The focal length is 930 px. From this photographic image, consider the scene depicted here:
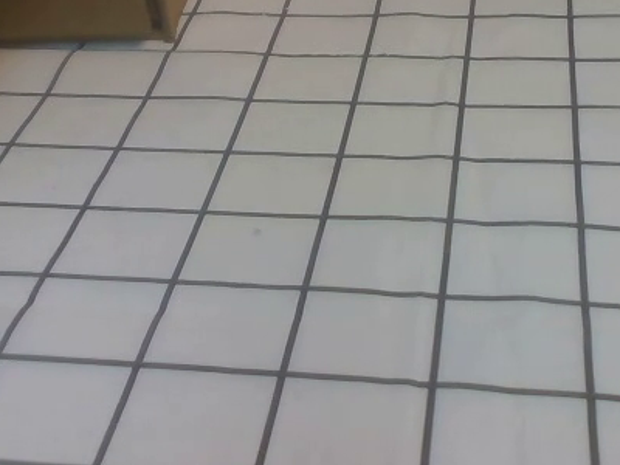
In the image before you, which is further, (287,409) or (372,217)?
(372,217)

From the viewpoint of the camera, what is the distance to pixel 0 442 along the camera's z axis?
293 millimetres

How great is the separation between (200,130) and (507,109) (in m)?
0.134

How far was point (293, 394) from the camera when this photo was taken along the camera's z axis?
295 millimetres

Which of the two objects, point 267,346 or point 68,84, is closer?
point 267,346

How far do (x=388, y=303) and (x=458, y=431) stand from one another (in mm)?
59

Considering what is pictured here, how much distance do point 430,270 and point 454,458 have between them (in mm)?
80

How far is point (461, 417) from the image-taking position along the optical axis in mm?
281

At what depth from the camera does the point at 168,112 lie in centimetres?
42.8

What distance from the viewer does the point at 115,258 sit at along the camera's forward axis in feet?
1.161

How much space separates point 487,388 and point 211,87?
0.216 m

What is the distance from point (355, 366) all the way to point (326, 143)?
0.413 feet

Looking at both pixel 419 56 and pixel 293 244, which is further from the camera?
pixel 419 56

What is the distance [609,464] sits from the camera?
0.864ft

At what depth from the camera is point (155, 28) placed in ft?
1.539

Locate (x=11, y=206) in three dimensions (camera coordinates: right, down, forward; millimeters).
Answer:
(-119, -10, 385)

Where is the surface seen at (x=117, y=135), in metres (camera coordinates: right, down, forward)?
(-0.084, -0.042, 0.418)

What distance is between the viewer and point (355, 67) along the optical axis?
0.442 metres

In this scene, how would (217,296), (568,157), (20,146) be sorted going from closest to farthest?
(217,296)
(568,157)
(20,146)

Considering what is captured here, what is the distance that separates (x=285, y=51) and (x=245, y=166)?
0.093m

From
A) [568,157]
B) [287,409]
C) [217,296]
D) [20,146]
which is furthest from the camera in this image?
[20,146]

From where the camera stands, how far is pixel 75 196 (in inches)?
15.21

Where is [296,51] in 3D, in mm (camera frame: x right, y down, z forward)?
(-6, -88, 458)
